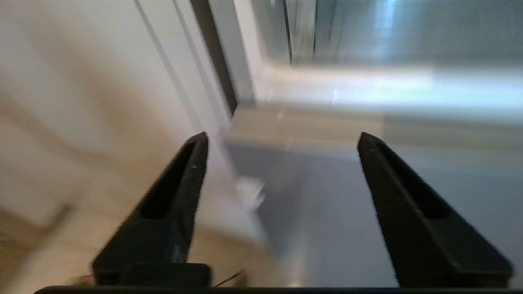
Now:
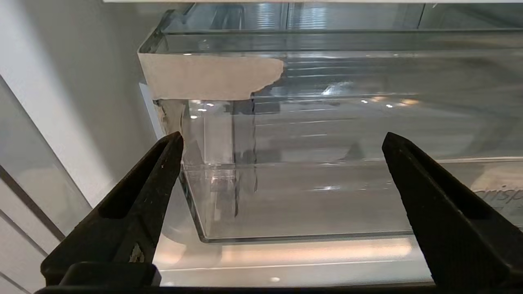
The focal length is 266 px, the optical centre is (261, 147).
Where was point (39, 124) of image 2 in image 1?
out of view
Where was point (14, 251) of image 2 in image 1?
[189, 75]
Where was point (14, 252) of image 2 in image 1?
[188, 76]
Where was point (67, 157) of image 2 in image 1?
out of view
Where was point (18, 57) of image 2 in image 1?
out of view
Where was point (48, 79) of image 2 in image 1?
out of view
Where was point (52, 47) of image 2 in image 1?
out of view
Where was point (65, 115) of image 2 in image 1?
out of view
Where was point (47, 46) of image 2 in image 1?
out of view
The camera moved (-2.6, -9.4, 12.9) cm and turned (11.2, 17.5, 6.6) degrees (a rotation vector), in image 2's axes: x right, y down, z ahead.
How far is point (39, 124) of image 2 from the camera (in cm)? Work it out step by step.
Same point in image 1: out of view, so can't triangulate
Depth ≈ 11.1 cm
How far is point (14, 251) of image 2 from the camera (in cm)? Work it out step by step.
Same point in image 1: (189, 75)
Lens distortion: small
Corrected for the turn = (189, 75) rotated by (-11.2, -17.5, -6.6) degrees = (89, 137)
Shift in y = 137 − 251 = -114 px
Pixels from centre = 137 − 147 = -10 px
Depth = (focal length × move down − pixels from centre × move ahead) / shift = (266 × (-9.4) − (-10) × 12.9) / (-114) = (-2500.4 − (-129)) / (-114) = -2371.4 / (-114) = 20.8 cm
